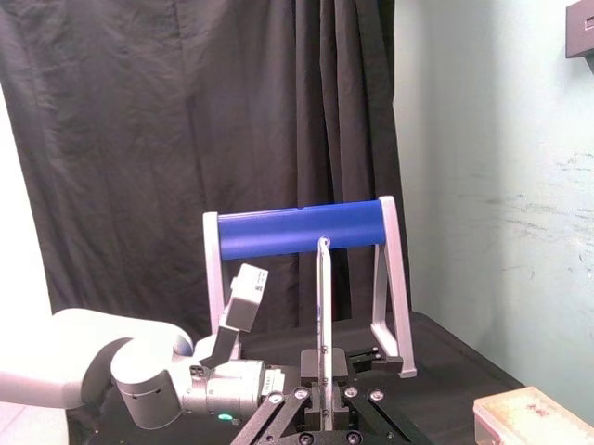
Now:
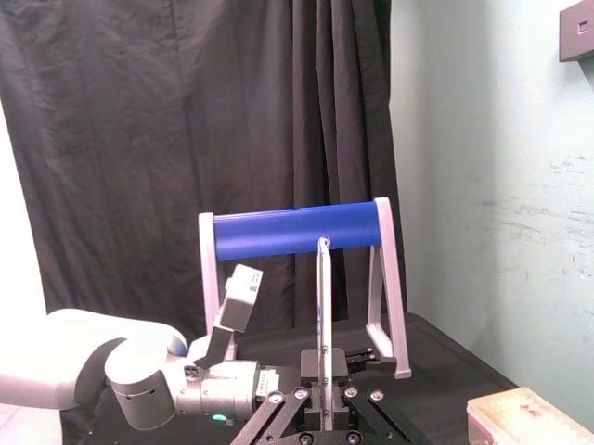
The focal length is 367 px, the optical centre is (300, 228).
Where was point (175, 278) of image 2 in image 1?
[179, 277]
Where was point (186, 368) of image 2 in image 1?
[191, 368]
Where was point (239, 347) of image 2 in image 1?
[245, 346]
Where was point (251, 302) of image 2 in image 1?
[257, 302]
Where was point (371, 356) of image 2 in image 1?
[377, 355]
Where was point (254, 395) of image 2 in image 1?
[260, 394]
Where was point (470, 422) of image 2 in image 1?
[476, 421]
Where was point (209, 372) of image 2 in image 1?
[214, 371]
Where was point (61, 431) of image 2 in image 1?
[67, 430]
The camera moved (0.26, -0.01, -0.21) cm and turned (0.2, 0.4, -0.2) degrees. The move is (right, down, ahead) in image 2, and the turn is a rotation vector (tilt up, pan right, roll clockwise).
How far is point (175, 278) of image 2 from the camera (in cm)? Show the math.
Match in image 1: (179, 277)
Lens distortion: small
With the camera's turn undone = (179, 277) rotated by (-0.2, -0.4, 0.2) degrees = (176, 278)
Disparity in x = 176 - 175 = 1 px, too small to triangulate
Depth ≈ 130.1 cm
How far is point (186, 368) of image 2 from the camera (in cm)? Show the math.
Match in image 1: (191, 368)
Lens distortion: small
With the camera's turn undone = (191, 368) rotated by (-0.2, -0.4, 0.2) degrees = (188, 369)
Disparity in x = 188 - 186 = 2 px, too small to triangulate
Depth ≈ 35.3 cm
